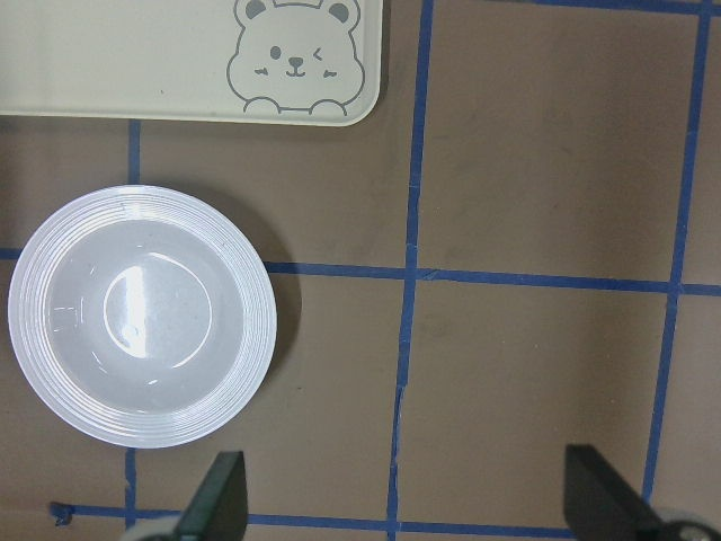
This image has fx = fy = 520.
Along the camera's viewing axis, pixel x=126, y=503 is 488 mm out.
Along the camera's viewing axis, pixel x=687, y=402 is 478 mm out.
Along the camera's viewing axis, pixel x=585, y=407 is 479 mm out.
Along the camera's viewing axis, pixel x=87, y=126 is 447 mm out.
